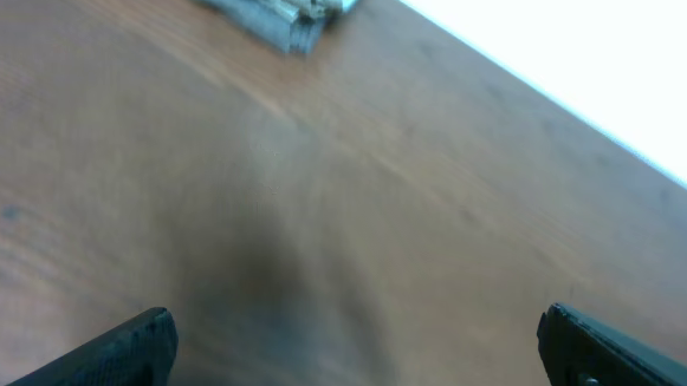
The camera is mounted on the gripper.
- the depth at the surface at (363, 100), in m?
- Close to 0.360m.
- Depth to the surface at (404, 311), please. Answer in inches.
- The camera is 9.9in from the surface at (404, 311).
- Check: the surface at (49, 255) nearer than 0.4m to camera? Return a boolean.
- true
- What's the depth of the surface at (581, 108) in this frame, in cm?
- Roughly 57.4cm from the viewpoint.
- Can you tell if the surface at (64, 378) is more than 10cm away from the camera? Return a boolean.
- false
